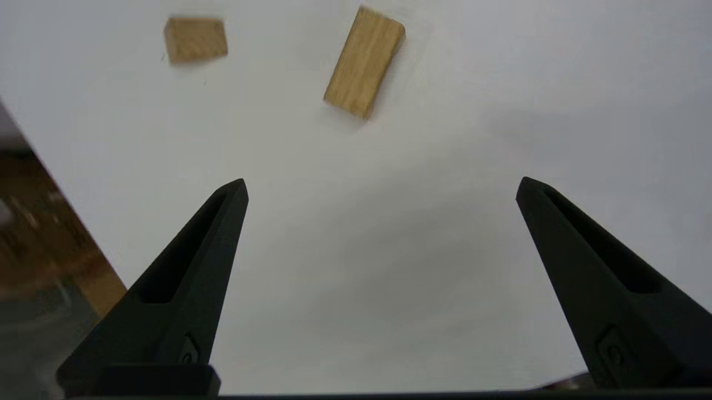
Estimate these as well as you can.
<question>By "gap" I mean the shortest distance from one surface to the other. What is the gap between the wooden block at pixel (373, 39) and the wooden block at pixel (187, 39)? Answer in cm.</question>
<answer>~8.7 centimeters</answer>
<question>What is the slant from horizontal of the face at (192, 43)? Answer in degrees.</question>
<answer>~44 degrees</answer>
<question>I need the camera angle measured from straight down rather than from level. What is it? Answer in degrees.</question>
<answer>~16 degrees</answer>
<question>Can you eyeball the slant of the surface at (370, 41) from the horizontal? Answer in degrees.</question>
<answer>~1 degree</answer>
